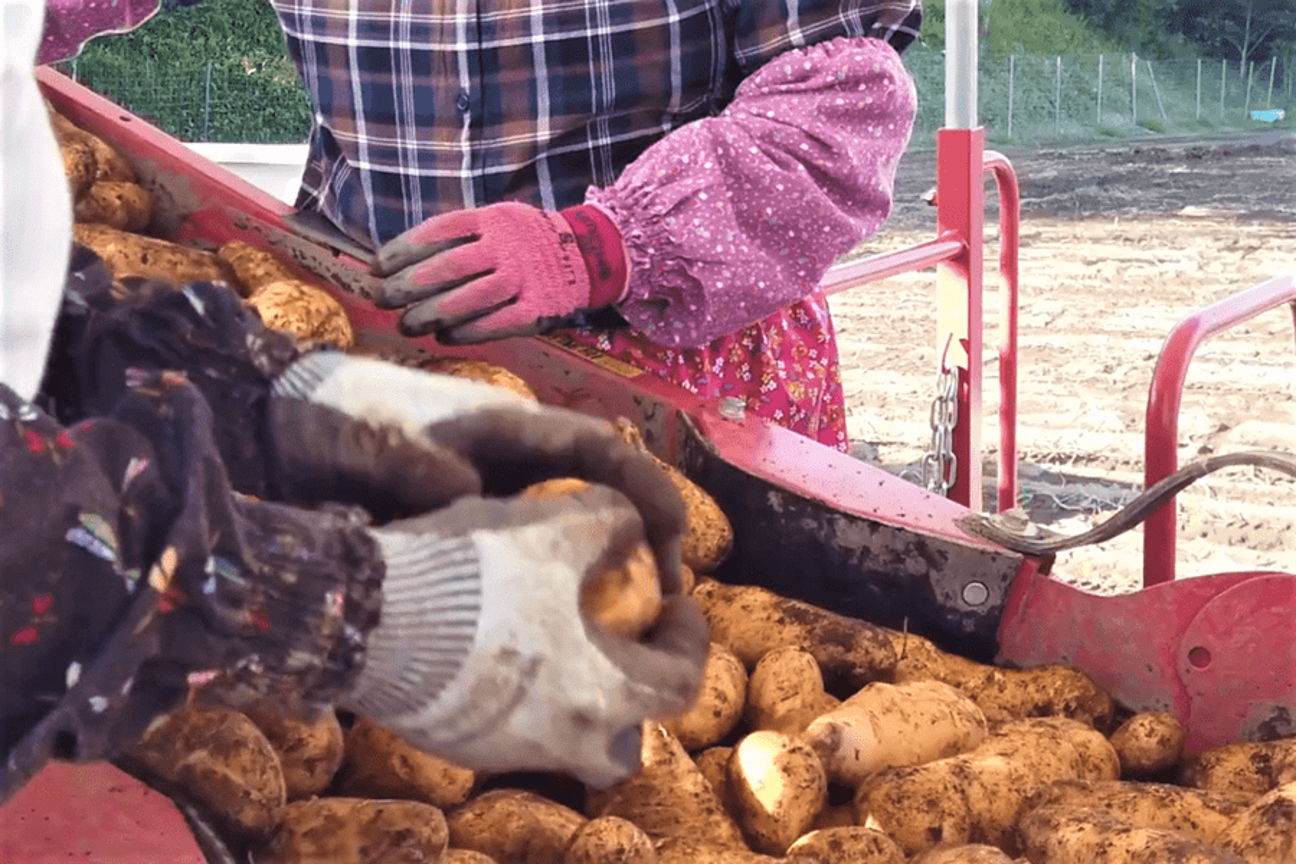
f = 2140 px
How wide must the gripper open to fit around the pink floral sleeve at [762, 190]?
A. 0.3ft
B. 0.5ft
B

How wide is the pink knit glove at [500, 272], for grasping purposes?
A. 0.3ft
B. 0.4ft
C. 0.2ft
A

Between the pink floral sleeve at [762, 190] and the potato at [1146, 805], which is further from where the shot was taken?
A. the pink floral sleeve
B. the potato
A

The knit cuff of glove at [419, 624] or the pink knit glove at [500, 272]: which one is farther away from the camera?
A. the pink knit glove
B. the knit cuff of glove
A

